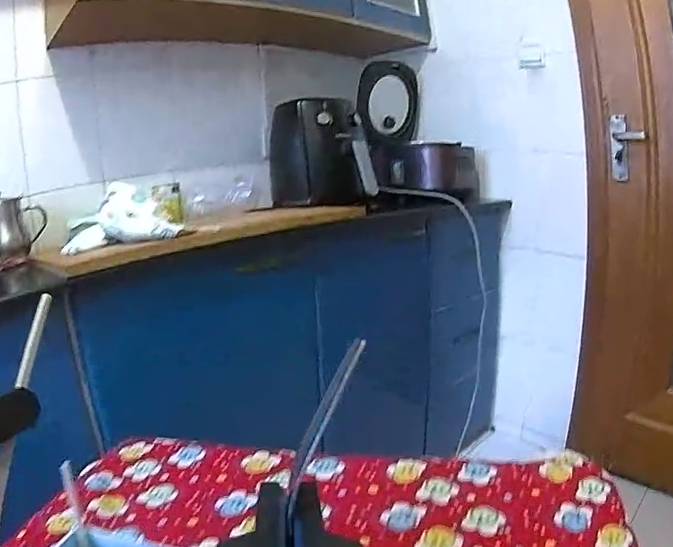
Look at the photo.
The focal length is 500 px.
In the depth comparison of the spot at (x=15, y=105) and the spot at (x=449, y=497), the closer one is the spot at (x=449, y=497).
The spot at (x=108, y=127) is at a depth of 1128 mm.
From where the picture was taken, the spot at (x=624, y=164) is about 1147 mm away.
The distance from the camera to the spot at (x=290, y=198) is 1261 mm.
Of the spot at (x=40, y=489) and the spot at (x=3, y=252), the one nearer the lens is the spot at (x=40, y=489).
